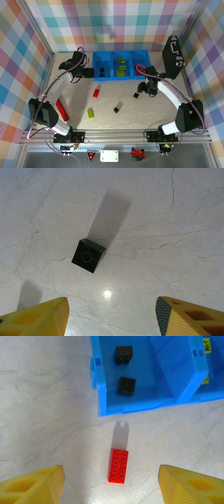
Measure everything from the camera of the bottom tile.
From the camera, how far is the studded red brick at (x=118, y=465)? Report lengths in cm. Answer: About 26.2 cm
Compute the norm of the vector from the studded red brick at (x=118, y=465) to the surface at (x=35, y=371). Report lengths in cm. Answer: About 24.6 cm
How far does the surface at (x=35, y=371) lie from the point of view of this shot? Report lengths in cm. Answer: About 27.0 cm
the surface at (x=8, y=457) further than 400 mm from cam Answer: No
